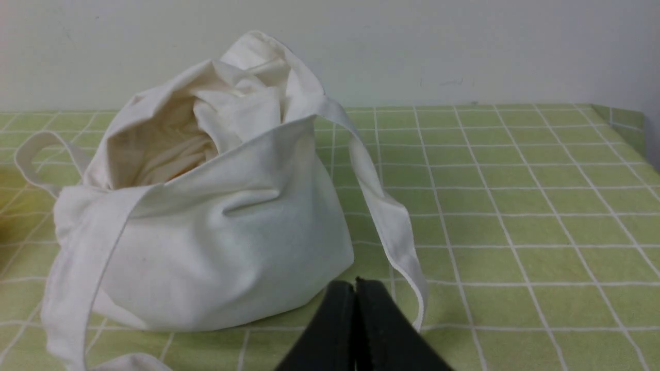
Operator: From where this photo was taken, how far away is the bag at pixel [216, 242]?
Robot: Approximately 0.243 m.
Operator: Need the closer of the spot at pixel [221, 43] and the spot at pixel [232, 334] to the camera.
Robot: The spot at pixel [232, 334].
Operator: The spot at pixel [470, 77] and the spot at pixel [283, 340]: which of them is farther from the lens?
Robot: The spot at pixel [470, 77].
